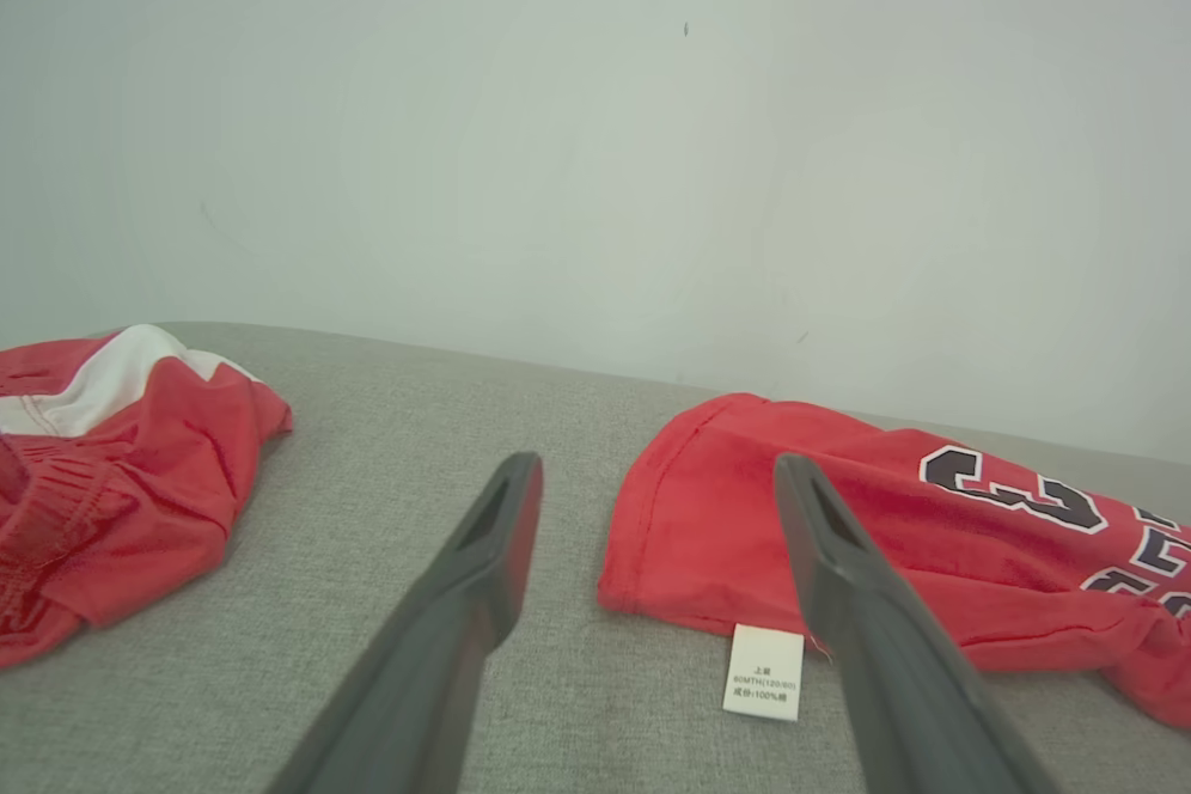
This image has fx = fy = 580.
the depth move for the grey cushion at pixel (96, 753) to reach the garment at pixel (1180, 636), relative to the camera, is farther
To place the grey cushion at pixel (96, 753) at the white care label at pixel (765, 648), the robot would have to move it horizontally to the right in the image.
To bring the garment at pixel (1180, 636) to the horizontal middle of the image, push it to the left.
